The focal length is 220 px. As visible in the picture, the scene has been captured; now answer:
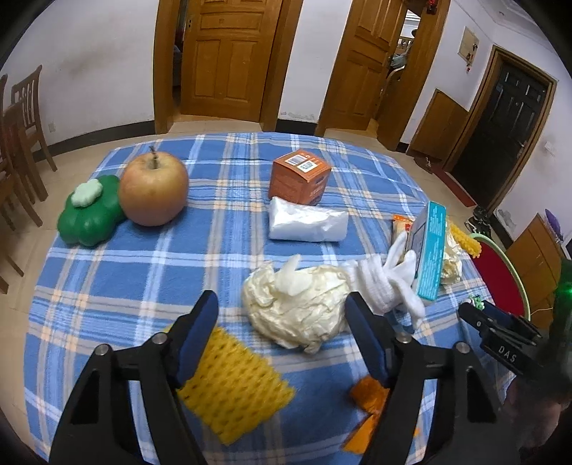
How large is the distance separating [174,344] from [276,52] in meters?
1.79

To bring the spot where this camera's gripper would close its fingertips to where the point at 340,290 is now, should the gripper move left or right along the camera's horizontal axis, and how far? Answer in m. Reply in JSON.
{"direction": "right", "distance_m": 0.034}

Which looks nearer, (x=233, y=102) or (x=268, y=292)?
(x=268, y=292)

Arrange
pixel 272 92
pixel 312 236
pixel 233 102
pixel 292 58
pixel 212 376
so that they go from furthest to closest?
pixel 233 102 → pixel 272 92 → pixel 292 58 → pixel 312 236 → pixel 212 376

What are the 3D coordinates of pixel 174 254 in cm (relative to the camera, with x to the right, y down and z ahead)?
(-9.1, 1.5, 16.8)

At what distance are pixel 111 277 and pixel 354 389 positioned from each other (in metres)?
0.20

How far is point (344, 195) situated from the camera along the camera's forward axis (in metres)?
0.27

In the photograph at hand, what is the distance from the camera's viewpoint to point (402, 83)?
1589 mm

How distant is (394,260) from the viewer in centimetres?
14.2

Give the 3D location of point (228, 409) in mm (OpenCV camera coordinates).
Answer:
(-31, 95, 91)

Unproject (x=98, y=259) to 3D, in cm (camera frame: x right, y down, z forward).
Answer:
(-16.5, 2.1, 14.5)

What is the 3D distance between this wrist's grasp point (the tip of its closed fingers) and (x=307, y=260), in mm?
65

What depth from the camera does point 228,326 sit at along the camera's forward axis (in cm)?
14.0

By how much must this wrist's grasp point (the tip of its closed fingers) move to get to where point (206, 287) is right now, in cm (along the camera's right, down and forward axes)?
(-5.8, 0.3, 2.5)

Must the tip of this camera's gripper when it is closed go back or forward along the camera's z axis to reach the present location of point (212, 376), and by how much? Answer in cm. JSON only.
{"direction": "back", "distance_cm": 2.8}

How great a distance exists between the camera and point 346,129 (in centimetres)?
212.9

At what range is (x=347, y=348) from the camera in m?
0.14

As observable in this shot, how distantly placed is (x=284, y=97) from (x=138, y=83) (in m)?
1.12

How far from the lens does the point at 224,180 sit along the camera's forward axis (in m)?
0.24

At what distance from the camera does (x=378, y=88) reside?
6.041 ft

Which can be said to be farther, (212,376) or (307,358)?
(307,358)

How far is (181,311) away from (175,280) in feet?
0.09

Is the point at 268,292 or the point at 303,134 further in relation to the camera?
the point at 303,134

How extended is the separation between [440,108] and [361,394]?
2652 millimetres

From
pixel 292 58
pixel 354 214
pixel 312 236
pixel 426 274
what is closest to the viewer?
pixel 426 274

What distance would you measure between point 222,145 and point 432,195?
189.5cm

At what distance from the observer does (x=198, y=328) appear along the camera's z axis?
3.32 inches
